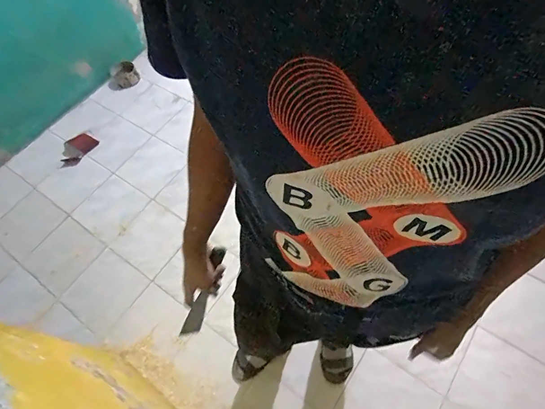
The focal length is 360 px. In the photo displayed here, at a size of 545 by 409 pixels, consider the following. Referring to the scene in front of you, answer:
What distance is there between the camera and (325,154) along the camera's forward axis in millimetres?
230

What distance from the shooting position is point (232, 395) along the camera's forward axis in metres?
1.363

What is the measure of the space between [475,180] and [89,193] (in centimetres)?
193.0

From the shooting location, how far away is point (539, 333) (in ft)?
4.406

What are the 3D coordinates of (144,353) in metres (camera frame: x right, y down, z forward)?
(-0.492, 0.573, 1.368)

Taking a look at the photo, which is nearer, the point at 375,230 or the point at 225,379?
the point at 375,230

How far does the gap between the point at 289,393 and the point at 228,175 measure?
1.054 meters

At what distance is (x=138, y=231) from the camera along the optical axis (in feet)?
5.404

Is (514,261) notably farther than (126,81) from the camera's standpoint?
No

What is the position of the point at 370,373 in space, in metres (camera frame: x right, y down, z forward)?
(0.366, 0.633, 1.330)

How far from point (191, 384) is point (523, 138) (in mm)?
1425

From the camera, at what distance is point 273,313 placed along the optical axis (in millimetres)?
565

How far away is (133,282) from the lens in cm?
154.0

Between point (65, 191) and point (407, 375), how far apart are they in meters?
1.780

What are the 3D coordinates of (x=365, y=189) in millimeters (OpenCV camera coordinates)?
(65, -11, 249)

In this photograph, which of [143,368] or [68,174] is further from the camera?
[68,174]

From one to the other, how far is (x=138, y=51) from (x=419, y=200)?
231.5 cm

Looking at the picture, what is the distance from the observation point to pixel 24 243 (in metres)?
1.696

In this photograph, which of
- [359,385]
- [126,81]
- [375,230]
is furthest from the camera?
[126,81]

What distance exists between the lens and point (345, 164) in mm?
233

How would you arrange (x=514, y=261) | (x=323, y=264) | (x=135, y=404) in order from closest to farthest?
(x=323, y=264) < (x=514, y=261) < (x=135, y=404)

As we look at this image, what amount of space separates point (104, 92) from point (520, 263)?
213.6 cm

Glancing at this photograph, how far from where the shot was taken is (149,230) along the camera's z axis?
5.389ft
